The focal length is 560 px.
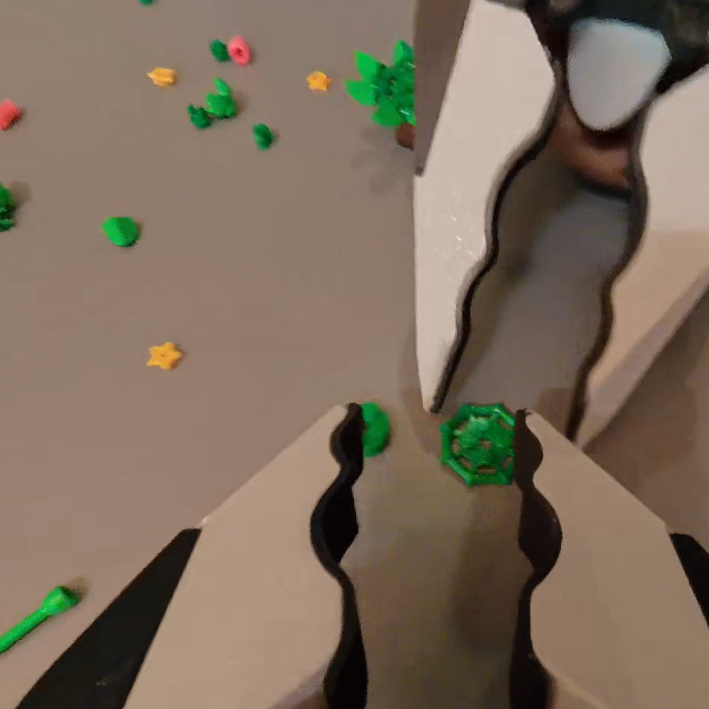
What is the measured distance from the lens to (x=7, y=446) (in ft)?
0.627

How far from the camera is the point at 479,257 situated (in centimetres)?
15.5

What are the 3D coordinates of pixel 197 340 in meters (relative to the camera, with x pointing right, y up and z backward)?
(-0.051, 0.001, -0.208)

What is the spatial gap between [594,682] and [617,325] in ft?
0.348

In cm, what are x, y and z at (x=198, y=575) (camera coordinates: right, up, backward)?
(-2.3, -3.4, -8.4)

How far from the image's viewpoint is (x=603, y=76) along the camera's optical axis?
0.549 feet

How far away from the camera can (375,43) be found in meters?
0.294

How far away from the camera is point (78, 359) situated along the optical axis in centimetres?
20.8

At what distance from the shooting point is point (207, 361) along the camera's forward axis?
0.203 metres

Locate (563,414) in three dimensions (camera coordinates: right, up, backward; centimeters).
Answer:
(7.0, -2.1, -17.8)

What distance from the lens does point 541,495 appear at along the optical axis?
95mm

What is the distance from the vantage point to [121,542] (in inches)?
6.65

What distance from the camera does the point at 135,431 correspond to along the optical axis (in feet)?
0.624
